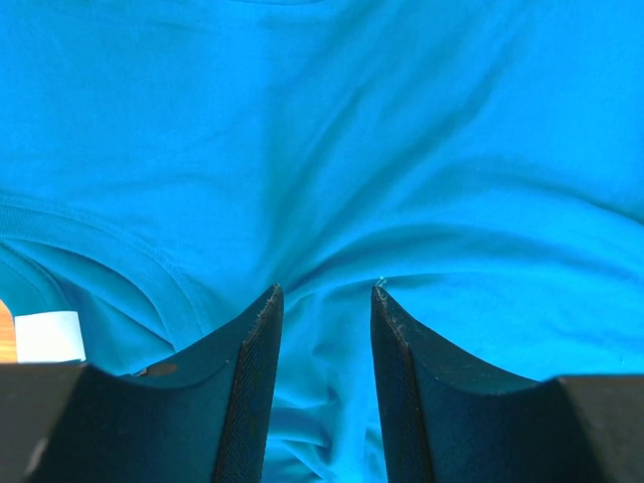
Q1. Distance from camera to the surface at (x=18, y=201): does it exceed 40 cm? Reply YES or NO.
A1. NO.

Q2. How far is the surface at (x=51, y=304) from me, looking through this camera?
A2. About 19.3 cm.

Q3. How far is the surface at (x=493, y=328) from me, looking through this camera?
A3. About 23.3 cm.

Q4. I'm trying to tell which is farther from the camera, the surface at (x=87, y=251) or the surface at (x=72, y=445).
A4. The surface at (x=87, y=251).

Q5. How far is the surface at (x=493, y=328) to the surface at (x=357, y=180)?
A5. About 12.3 cm.

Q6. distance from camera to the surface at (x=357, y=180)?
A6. About 19.8 cm.

